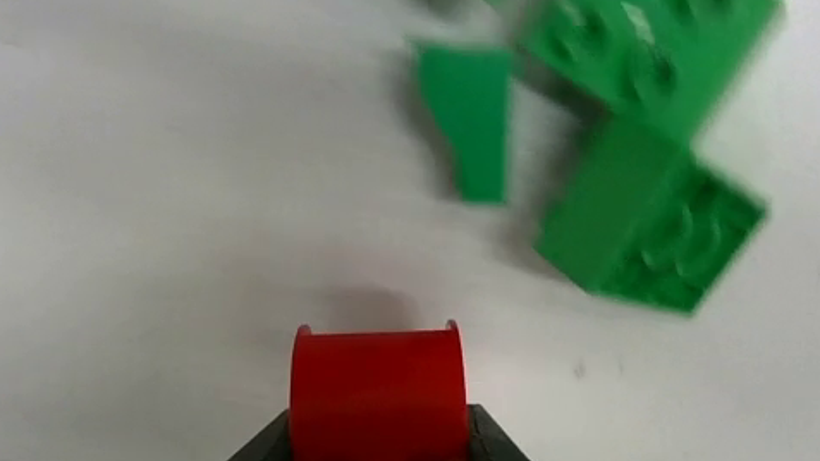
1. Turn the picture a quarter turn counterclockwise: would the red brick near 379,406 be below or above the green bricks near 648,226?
below
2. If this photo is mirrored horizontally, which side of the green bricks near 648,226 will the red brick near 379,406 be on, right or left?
right
